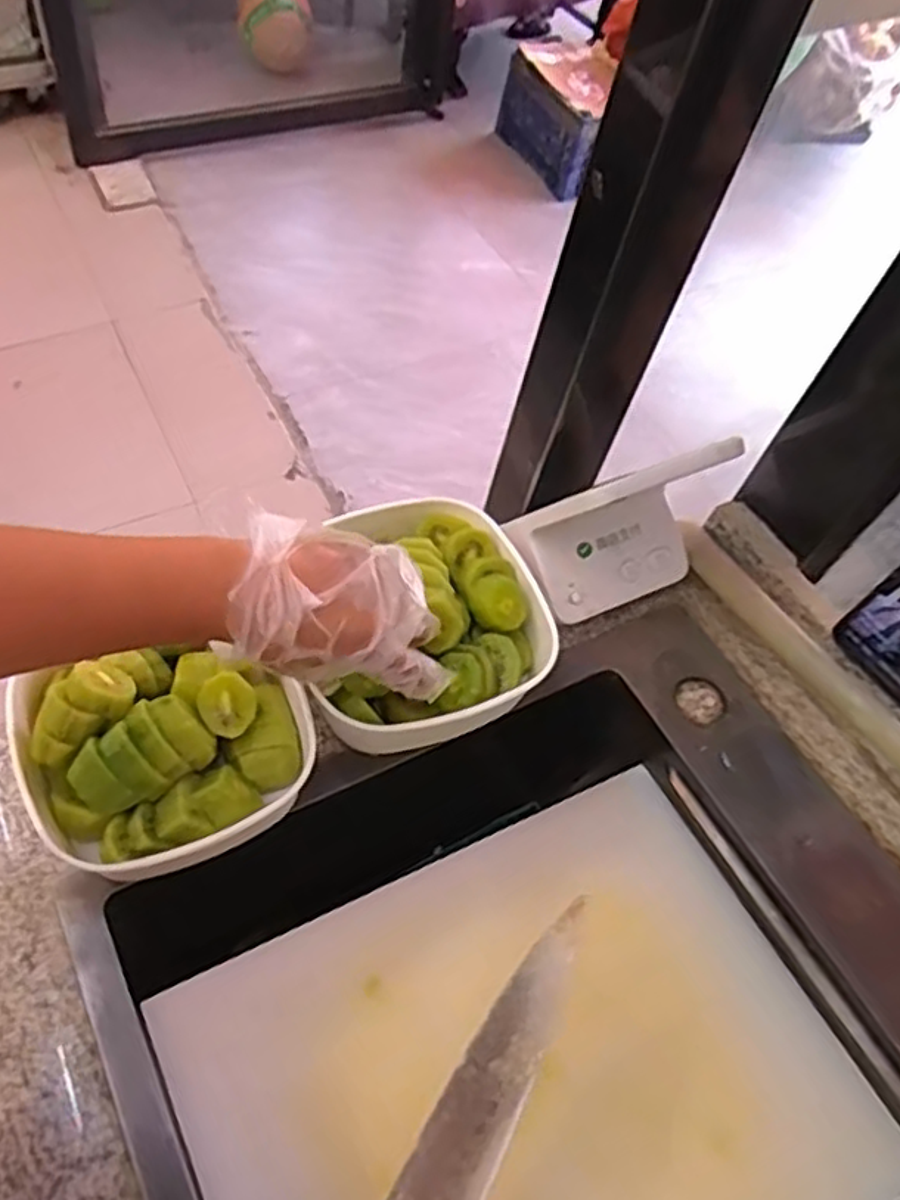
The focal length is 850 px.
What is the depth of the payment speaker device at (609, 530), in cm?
56.0
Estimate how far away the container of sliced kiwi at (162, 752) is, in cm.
50.8
